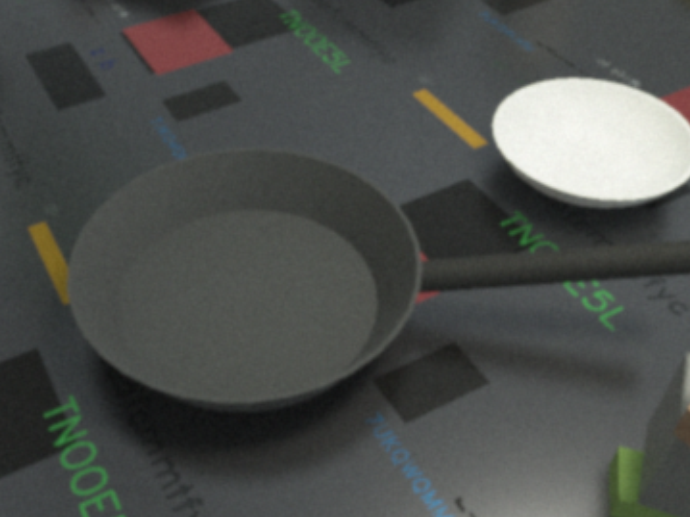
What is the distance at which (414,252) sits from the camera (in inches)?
22.37

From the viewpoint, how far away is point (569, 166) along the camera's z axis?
70.1cm

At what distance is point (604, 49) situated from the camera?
0.84m

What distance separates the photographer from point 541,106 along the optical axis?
2.395 feet

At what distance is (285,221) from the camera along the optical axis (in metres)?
0.64

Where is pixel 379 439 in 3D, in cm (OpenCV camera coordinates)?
(2.1, 11.3, 51.4)

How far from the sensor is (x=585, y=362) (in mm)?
563

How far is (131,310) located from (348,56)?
1.224ft

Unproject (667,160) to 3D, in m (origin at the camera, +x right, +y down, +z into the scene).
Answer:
(0.256, -0.078, 0.689)

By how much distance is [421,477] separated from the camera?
496 millimetres

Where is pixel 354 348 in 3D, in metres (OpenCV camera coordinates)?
(0.006, 0.061, 0.558)

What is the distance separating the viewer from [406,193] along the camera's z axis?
67.8 centimetres

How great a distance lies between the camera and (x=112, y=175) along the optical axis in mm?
683
